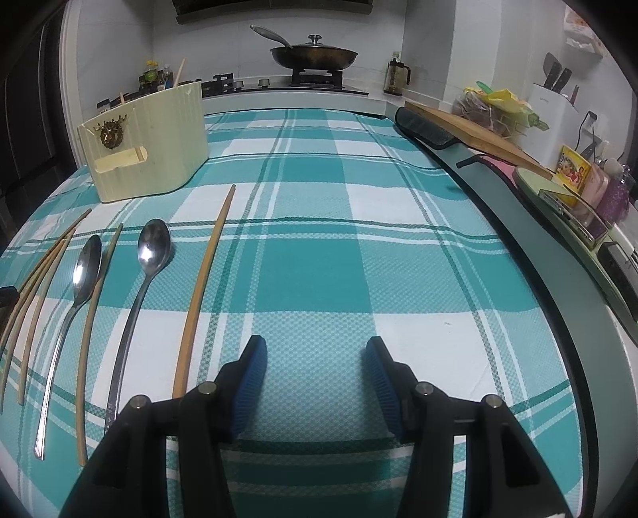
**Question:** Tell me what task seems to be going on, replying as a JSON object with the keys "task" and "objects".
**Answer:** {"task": "likely putting the loose utensils into the container", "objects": ["spoons", "chopsticks", "cream-coloured container"]}

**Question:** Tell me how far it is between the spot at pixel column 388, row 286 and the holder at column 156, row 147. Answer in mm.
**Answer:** ~272 millimetres

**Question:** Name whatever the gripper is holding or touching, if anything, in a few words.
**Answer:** Nothing; the gripper is open and empty.

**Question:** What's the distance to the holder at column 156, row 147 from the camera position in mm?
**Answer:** Somewhere near 199 millimetres.

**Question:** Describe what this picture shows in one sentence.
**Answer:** A black two-fingered gripper is over a kitchen table with a teal and white plaid cloth, on which spoons and chopsticks lie near a cream-coloured container, with a stove and counters behind.

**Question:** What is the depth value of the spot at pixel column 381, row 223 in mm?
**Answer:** About 214 millimetres from the camera.

